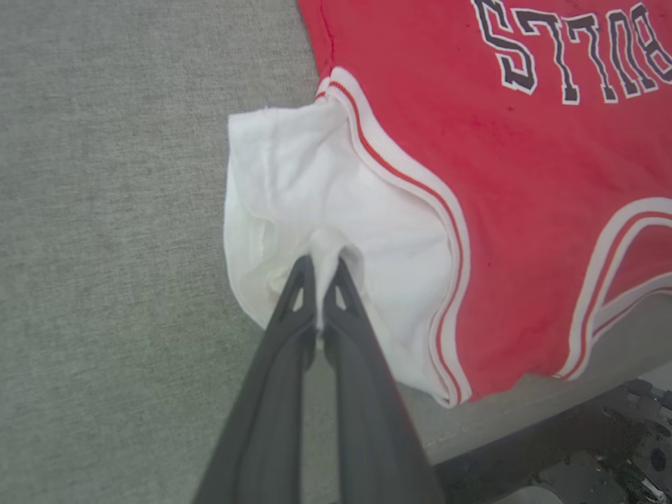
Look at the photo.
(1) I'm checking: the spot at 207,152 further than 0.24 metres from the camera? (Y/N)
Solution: N
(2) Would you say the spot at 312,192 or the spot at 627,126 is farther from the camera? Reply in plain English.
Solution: The spot at 627,126 is deeper.
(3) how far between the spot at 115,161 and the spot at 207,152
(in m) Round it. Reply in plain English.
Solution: 0.04 metres
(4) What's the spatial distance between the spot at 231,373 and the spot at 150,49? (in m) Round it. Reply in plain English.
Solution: Around 0.15 metres, point to point.
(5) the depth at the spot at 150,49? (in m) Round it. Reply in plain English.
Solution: Maybe 0.15 metres.
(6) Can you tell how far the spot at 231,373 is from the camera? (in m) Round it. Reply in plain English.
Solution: 0.14 metres from the camera.
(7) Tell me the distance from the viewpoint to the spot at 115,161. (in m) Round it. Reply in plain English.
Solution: Depth: 0.14 metres.
